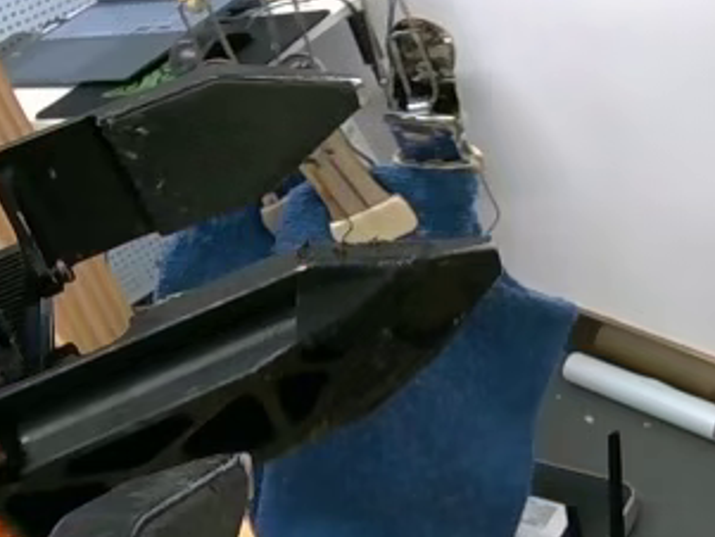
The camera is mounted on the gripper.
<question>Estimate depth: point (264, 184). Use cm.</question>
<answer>About 21.2 cm.</answer>
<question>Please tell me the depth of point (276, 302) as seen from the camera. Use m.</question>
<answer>About 0.136 m.</answer>
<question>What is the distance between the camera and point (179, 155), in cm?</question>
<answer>About 20.4 cm.</answer>
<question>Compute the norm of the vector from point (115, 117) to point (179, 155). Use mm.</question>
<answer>About 14 mm.</answer>
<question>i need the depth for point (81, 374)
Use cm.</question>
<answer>About 13.3 cm.</answer>
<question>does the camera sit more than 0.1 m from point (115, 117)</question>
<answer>Yep.</answer>
